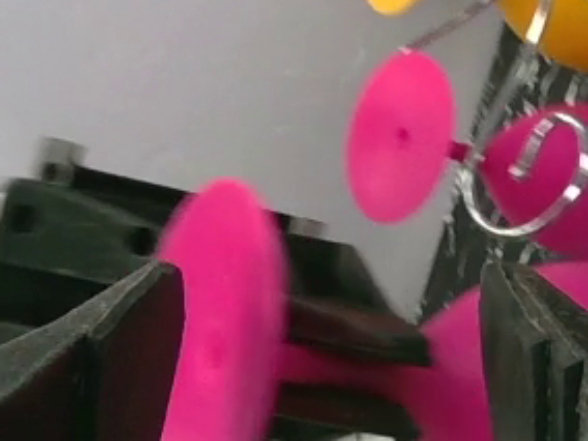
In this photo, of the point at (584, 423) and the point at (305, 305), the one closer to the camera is the point at (584, 423).
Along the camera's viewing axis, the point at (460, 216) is 86.9 cm out.
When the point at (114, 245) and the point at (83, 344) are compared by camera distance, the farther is the point at (114, 245).
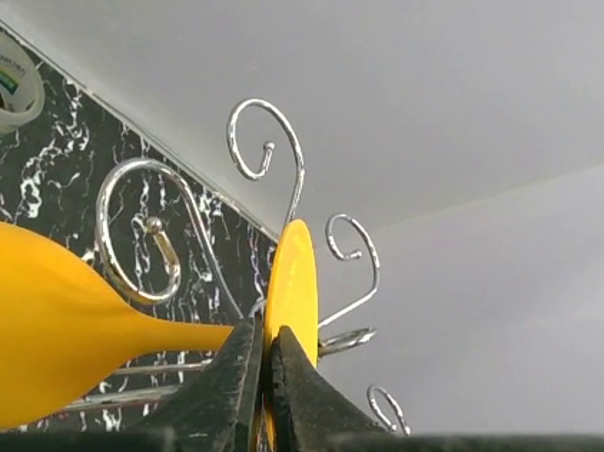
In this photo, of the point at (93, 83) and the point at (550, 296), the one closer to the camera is the point at (93, 83).
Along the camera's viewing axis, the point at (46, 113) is 61.4 cm out.
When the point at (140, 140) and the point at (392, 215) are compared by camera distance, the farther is the point at (392, 215).
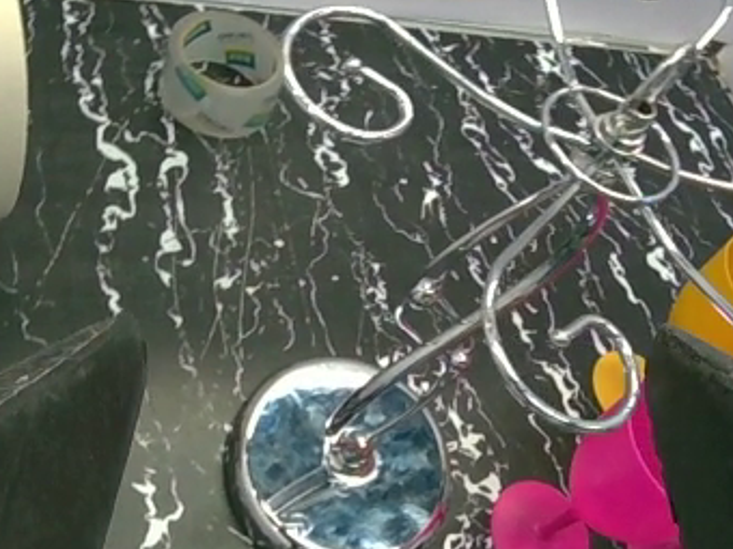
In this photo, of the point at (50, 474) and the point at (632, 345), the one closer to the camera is the point at (50, 474).
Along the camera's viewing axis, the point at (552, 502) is 58.5 cm out.
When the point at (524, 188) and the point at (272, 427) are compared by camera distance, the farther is the point at (524, 188).
